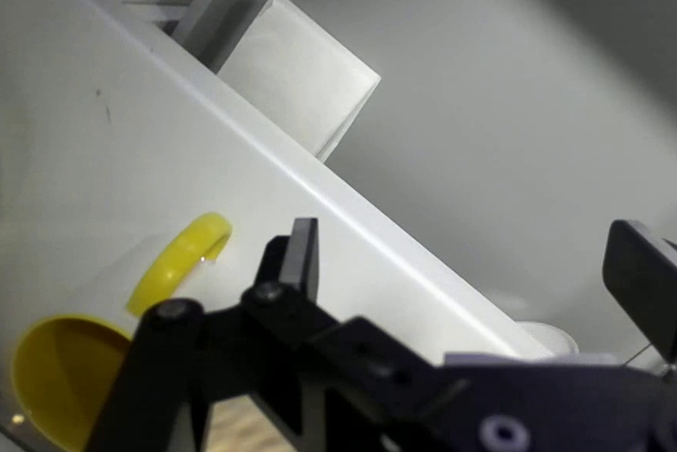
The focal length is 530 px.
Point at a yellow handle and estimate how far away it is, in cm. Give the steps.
Location: (197, 244)
Endpoints: (126, 307), (226, 220)
Apparent size = √((226 - 126)² + (307 - 220)²) = 133 px
Real size ≈ 6.6 cm
Distance = focal length × real size / apparent size = 530 × 6.6 / 133 = 26.3 cm
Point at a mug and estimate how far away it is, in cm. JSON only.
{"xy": [52, 395], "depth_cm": 29.6}
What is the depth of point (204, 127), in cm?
30.3
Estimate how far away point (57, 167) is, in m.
0.324
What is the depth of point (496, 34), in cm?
44.8
